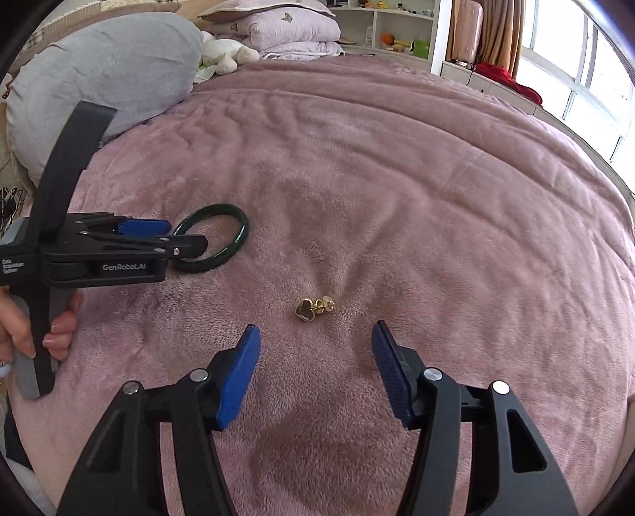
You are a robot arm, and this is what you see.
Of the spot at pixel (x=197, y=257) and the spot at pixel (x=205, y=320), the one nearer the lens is the spot at pixel (x=205, y=320).
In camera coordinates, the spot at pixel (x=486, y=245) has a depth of 0.176 m.
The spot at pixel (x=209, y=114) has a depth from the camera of 0.420 m.
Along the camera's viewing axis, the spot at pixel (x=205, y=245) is 0.172 m out.
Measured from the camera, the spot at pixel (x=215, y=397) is 0.062 m away.
